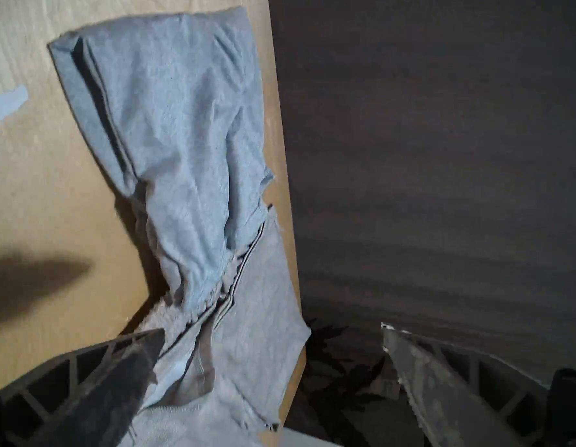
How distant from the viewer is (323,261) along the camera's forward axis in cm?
131.1

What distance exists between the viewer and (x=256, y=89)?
0.327 metres

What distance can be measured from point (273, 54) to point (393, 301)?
3.772 feet

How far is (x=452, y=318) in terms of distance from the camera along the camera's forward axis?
1259mm

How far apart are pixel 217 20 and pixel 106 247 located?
200 mm

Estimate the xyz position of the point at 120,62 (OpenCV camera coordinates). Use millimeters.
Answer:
(-100, -99, 180)

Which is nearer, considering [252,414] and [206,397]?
[206,397]

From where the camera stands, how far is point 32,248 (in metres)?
0.160

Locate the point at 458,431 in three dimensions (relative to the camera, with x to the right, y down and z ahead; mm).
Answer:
(40, 48, 64)

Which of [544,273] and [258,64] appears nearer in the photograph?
[258,64]

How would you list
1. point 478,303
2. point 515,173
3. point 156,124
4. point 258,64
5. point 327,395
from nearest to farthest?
point 156,124 → point 258,64 → point 515,173 → point 478,303 → point 327,395

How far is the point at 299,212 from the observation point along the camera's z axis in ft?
3.980

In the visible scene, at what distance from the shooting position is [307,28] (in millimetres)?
853

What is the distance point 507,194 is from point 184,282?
1015 mm

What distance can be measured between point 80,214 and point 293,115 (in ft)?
2.955

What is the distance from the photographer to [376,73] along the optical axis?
2.832 ft

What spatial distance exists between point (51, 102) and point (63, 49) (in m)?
0.031

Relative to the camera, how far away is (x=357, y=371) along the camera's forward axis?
1.283 metres

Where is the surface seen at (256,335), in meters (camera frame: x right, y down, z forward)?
(-0.047, 0.167, 0.458)

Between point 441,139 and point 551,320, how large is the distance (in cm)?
88.8

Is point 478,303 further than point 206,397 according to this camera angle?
Yes

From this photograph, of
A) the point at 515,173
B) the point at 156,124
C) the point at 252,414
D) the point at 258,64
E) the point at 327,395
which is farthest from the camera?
the point at 327,395

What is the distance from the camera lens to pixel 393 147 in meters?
0.959
